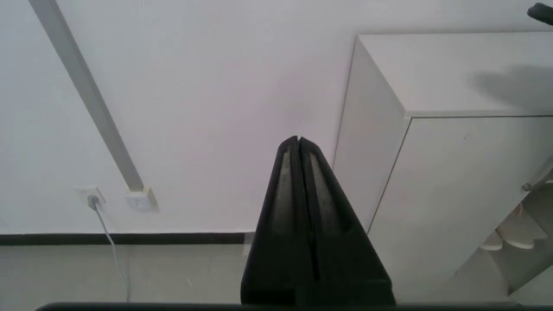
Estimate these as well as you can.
- Which of the two, the cabinet at (432, 180) or point (17, 69), is further from the camera?
- Point (17, 69).
- In terms of depth, which comes first from the camera: point (27, 216) or point (389, 87)?
- Point (389, 87).
- Compare point (371, 136) with point (540, 240): which one is closer to the camera?
- Point (371, 136).
